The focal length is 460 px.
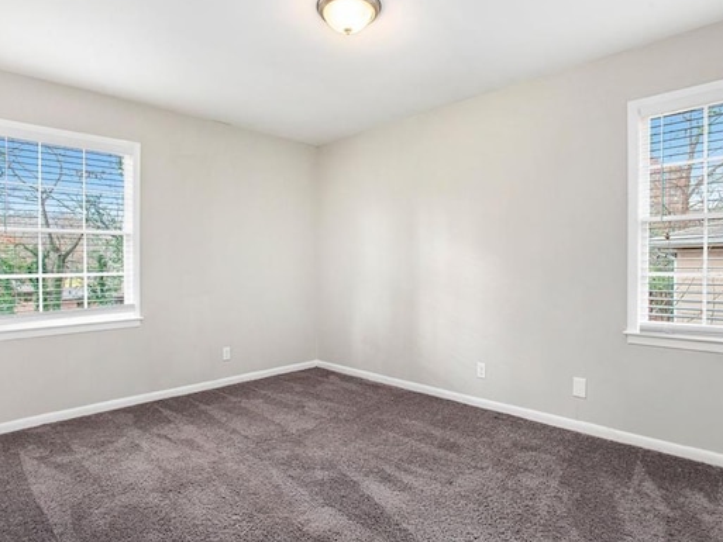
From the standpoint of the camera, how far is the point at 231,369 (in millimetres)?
4599

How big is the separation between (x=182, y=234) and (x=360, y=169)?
1897mm

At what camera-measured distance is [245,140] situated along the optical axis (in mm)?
4727

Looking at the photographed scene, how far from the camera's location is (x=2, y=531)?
82.1 inches

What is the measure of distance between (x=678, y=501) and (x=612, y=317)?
1.17 metres

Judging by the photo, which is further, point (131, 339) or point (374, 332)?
point (374, 332)

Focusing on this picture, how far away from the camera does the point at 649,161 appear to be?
303 cm

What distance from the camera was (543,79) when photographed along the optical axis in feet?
11.3

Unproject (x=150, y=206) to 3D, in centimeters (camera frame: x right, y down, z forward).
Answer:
(-184, -56, 402)

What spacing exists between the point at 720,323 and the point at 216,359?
399 cm

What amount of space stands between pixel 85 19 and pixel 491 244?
10.2ft

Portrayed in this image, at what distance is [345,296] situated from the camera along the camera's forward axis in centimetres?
505

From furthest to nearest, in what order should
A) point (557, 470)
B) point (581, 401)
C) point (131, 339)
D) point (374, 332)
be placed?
point (374, 332) > point (131, 339) > point (581, 401) > point (557, 470)

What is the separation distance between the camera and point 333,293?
519 cm

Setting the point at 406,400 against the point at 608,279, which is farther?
the point at 406,400

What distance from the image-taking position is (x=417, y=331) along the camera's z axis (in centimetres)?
433

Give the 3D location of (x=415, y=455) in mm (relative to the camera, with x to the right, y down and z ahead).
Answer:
(336, 1163, 2903)

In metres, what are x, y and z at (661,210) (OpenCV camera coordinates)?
(1.94, -0.39, 2.99)

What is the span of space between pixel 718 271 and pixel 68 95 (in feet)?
15.3

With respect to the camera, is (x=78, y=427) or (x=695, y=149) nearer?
(x=695, y=149)

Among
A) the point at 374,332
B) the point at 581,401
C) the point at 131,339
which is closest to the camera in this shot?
the point at 581,401

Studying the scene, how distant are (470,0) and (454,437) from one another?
2699 millimetres

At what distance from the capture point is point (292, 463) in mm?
2785
